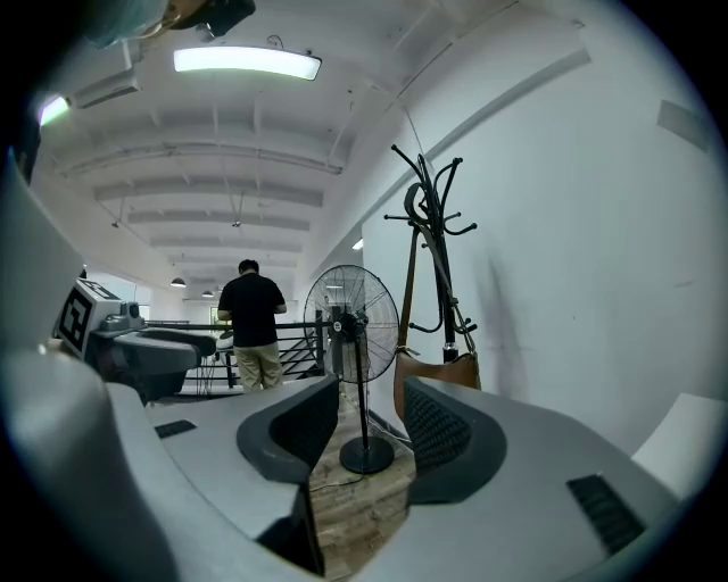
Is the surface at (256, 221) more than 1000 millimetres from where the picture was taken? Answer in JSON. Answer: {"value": true}
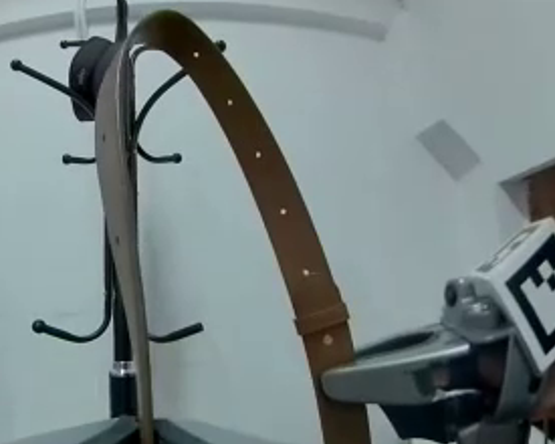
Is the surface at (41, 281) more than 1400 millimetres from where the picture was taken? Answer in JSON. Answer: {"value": false}
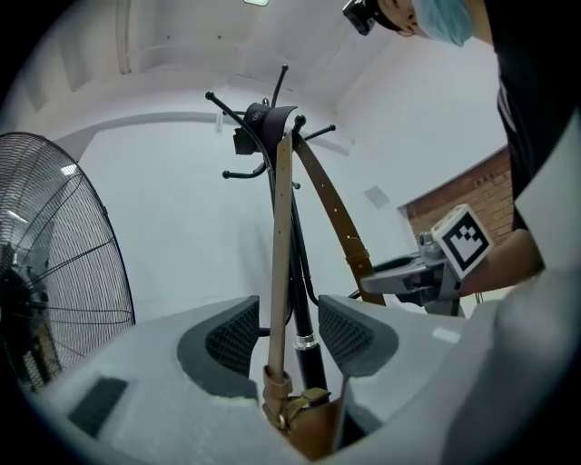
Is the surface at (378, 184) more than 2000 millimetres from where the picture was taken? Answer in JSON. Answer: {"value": false}
